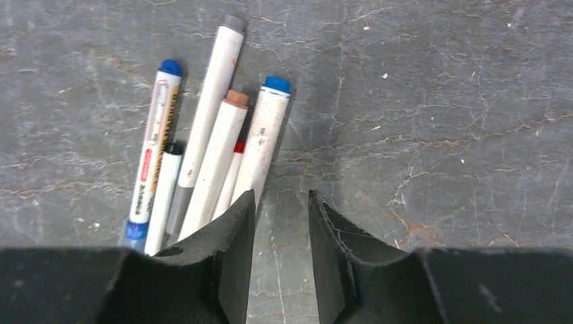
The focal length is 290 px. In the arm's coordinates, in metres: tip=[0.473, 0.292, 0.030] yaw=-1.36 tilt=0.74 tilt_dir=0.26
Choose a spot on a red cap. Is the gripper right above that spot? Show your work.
Red cap: pixel (239, 146)
Where the gripper would land: (283, 187)
Offset right in the image: about -0.023 m
Offset up in the image: about 0.024 m
Image right, in the arm's axes = (cos(yaw), sin(yaw)) = (cos(-1.36), sin(-1.36)) = (0.209, -0.978)
Image up, in the arm's axes = (-sin(yaw), cos(yaw)) = (0.978, 0.209)
Move = offset right * image right + offset up * image up = -0.023 * (0.209, -0.978) + 0.024 * (0.978, 0.209) = (0.019, 0.028) m
Goal = tip + move = (0.473, 0.292) + (0.019, 0.028) = (0.492, 0.320) m
Length of the move = sqrt(0.019^2 + 0.028^2) = 0.034 m
Lined up (within 0.02 m)? 0.034 >= 0.02, so no
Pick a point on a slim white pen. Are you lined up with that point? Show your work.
Slim white pen: pixel (232, 115)
Where the gripper would land: (283, 187)
Offset right in the image: about -0.026 m
Offset up in the image: about 0.041 m
Image right, in the arm's axes = (cos(yaw), sin(yaw)) = (cos(-1.36), sin(-1.36)) = (0.209, -0.978)
Image up, in the arm's axes = (-sin(yaw), cos(yaw)) = (0.978, 0.209)
Move = offset right * image right + offset up * image up = -0.026 * (0.209, -0.978) + 0.041 * (0.978, 0.209) = (0.035, 0.034) m
Goal = tip + move = (0.473, 0.292) + (0.035, 0.034) = (0.508, 0.326) m
Length of the move = sqrt(0.035^2 + 0.034^2) = 0.049 m
Lined up (within 0.02 m)? 0.049 >= 0.02, so no
